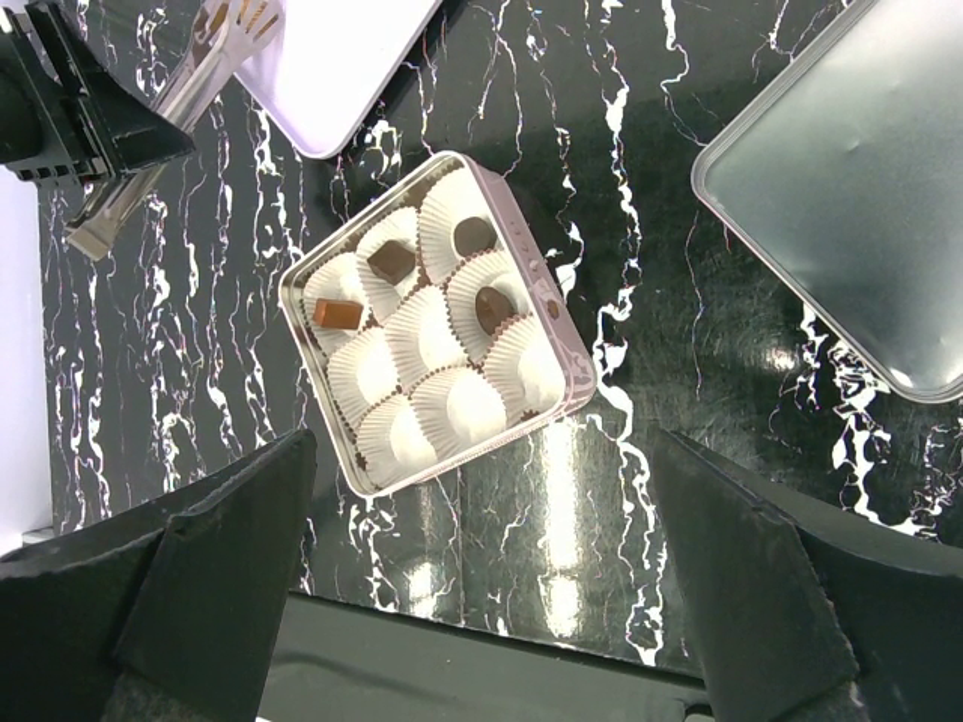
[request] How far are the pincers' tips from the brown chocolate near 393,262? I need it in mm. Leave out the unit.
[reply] 309
